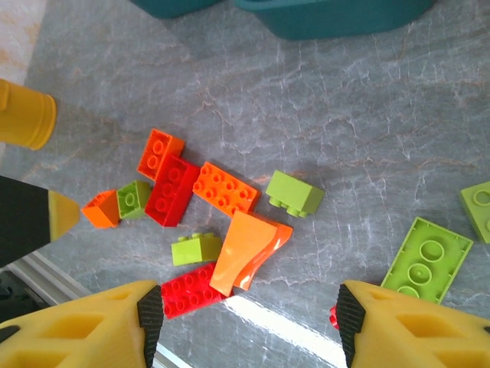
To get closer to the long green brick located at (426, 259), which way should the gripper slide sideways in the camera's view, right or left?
right

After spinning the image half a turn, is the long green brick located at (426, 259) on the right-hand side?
no

